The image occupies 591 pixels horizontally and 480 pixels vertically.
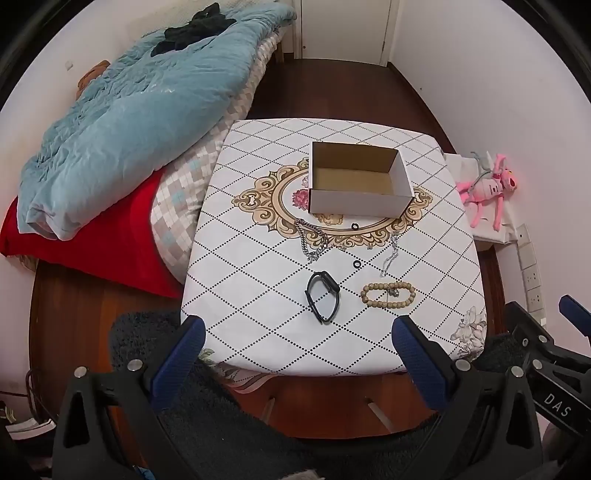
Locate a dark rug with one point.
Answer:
(140, 332)

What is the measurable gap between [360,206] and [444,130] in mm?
1246

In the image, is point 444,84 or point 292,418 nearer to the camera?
point 292,418

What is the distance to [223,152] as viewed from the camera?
1.528 feet

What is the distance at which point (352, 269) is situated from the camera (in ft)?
1.174

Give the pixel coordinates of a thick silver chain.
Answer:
(312, 240)

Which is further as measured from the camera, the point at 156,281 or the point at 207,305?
the point at 156,281

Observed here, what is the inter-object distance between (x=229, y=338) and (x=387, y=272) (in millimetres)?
273

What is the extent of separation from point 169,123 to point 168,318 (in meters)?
0.373

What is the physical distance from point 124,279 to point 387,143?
31.52 inches

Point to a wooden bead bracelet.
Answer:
[388,294]

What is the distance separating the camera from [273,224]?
1.282 ft

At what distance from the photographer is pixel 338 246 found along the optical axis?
0.373 meters

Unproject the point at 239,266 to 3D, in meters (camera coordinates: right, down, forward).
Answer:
(-0.095, 0.025, 0.362)

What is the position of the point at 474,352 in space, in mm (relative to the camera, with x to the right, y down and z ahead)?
(331, 190, 294)

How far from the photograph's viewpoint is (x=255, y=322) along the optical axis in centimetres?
32.7

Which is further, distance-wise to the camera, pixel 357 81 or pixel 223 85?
pixel 357 81

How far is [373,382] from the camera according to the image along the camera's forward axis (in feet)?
2.141

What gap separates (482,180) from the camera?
2.183 feet

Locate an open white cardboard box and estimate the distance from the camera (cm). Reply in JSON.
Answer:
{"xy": [360, 181], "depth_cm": 42.4}

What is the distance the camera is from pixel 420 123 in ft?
3.900

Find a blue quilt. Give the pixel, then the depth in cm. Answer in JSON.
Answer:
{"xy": [122, 122], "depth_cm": 29.4}

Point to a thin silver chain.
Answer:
(393, 256)
